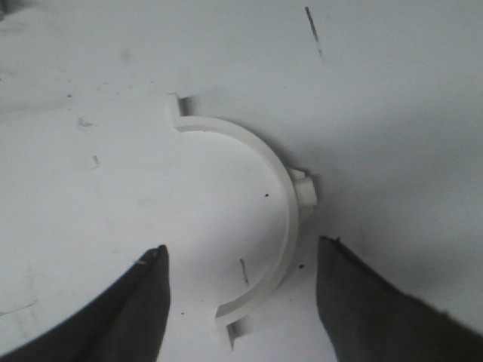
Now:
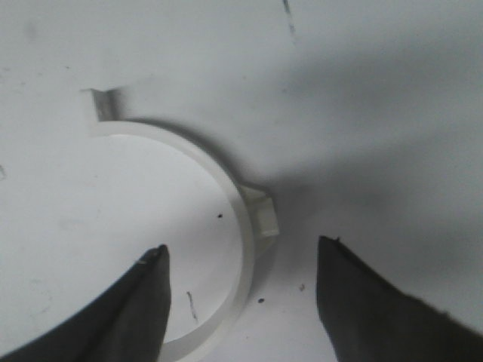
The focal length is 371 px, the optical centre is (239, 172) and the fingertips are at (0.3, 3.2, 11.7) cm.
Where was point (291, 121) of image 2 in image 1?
[322, 120]
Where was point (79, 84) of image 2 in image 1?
[161, 93]
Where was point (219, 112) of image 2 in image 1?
[268, 113]
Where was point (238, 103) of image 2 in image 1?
[282, 107]
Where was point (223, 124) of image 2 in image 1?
[271, 122]
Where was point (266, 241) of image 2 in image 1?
[306, 210]
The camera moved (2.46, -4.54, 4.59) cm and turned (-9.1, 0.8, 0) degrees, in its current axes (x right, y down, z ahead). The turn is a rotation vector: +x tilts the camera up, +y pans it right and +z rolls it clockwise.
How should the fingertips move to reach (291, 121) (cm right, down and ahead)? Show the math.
Same point in image 1: (322, 120)
Lens distortion: small
Corrected for the turn = (322, 120) rotated by (9.1, -0.8, 0) degrees = (319, 58)
Disparity in y = 58 − 121 = -63 px
Pixels from centre = 58 − 172 = -114 px
Depth = (focal length × move down − pixels from centre × move ahead) ÷ disparity = (371 × (-4.54) − (-114) × 4.59) ÷ (-63) = (-1684.34 − (-523.26)) ÷ (-63) = -1161.08 ÷ (-63) = 18.4 cm
Right of the camera = (x − centre x) × depth ÷ focal length = (291 − 239) × 18.4 ÷ 371 = 2.6 cm
Down from the camera = (y − centre y) × depth ÷ focal length = (121 − 172) × 18.4 ÷ 371 = -2.5 cm
Offset = (right, down, depth) − fingertips = (2.6, -2.5, 18.4) − (0.3, 3.2, 11.7) = (2.3, -5.7, 6.7) cm
Between the fingers? no
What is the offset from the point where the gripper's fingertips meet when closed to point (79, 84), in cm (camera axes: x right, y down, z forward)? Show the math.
Same point in image 1: (161, 93)
Lens distortion: small
Corrected for the turn = (161, 93) rotated by (9.1, -0.8, 0) degrees = (152, 28)
Disparity in x = 152 − 79 = 73 px
Pixels from centre = 152 − 239 = -87 px
Depth = (focal length × move right − pixels from centre × move ahead) ÷ disparity = (371 × 2.46 − (-87) × 4.59) ÷ 73 = (912.66 − (-399.33)) ÷ 73 = 1311.99 ÷ 73 = 18.0 cm
Right of the camera = (x − centre x) × depth ÷ focal length = (79 − 239) × 18.0 ÷ 371 = -7.8 cm
Down from the camera = (y − centre y) × depth ÷ focal length = (84 − 172) × 18.0 ÷ 371 = -4.3 cm
Offset = (right, down, depth) − fingertips = (-7.8, -4.3, 18.0) − (0.3, 3.2, 11.7) = (-8.1, -7.5, 6.3) cm
Between the fingers? no
